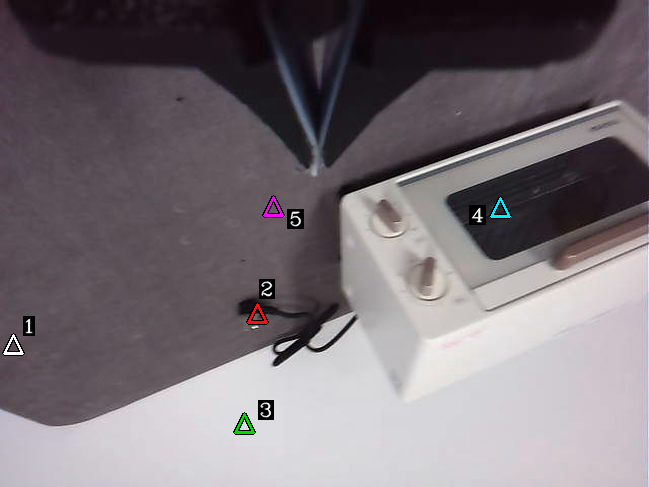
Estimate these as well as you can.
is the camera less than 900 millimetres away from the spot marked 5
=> yes
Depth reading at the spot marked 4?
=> approx. 469 millimetres
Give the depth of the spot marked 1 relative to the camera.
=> approx. 518 millimetres
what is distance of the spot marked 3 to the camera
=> approx. 723 millimetres
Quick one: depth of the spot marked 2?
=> approx. 633 millimetres
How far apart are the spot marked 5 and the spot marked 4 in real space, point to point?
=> approx. 237 millimetres
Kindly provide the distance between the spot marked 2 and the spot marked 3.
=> approx. 210 millimetres
